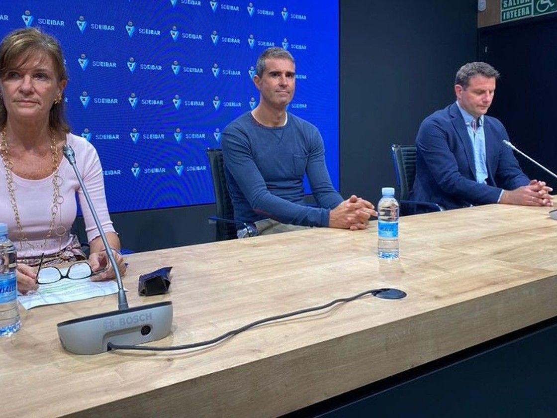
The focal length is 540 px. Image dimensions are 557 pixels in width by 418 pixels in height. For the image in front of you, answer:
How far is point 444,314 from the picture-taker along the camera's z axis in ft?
3.36

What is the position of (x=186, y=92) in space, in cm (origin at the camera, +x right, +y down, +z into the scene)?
(-60, -76, 351)

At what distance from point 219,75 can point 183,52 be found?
294mm

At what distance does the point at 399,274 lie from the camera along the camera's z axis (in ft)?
4.15

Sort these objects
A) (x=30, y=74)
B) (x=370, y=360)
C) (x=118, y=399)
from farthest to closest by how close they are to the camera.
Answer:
(x=30, y=74), (x=370, y=360), (x=118, y=399)

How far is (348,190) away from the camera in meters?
4.55

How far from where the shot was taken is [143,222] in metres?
3.40

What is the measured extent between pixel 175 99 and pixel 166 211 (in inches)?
28.5

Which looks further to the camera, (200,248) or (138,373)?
(200,248)

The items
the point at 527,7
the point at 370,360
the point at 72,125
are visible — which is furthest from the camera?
the point at 527,7

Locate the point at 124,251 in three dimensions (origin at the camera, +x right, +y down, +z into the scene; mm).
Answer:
(-508, 140, 1760)

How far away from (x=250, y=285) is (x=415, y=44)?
14.2 feet

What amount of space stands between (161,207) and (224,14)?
1.37 m

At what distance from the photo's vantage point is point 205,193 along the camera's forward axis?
12.1ft

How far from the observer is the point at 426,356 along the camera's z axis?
1.01 metres

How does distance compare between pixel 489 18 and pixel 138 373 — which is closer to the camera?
pixel 138 373

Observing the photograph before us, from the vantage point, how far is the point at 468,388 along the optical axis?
1102mm

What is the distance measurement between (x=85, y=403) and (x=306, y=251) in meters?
0.92

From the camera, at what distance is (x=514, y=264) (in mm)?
1329

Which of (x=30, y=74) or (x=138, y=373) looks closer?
(x=138, y=373)

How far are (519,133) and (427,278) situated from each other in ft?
15.8

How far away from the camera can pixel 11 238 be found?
1.54 metres

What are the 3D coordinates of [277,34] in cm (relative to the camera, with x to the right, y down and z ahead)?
(-1, -127, 392)
